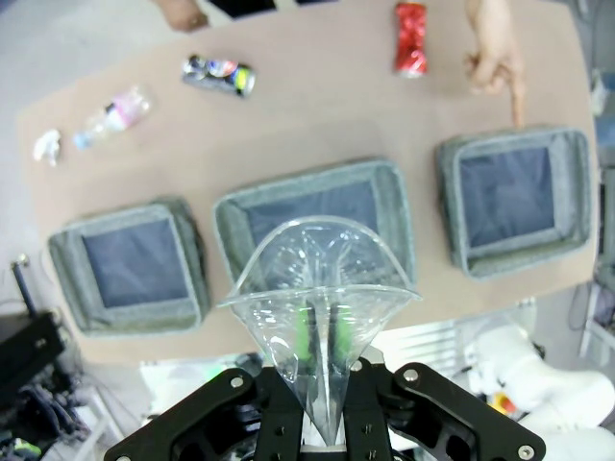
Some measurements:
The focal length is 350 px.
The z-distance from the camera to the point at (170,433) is 3 in.
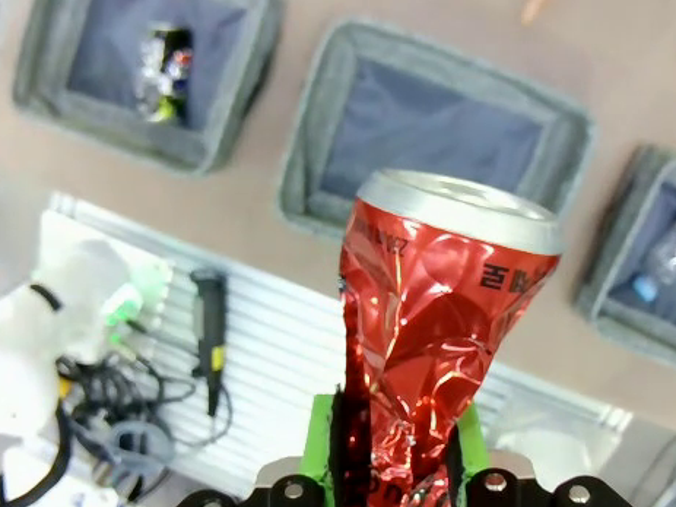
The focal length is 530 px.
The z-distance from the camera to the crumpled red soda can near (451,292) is 4 in.
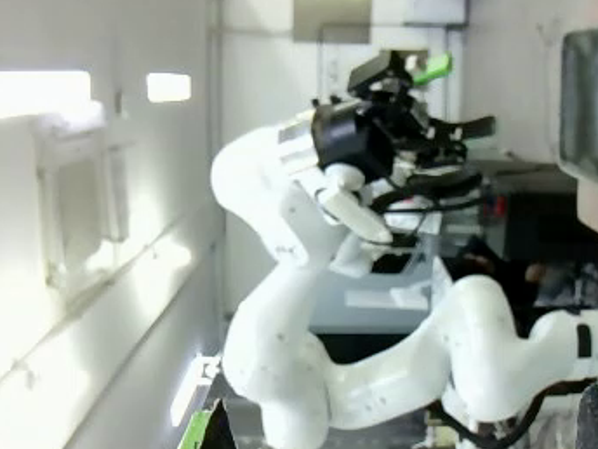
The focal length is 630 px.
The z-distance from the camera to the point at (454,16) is 243 in.
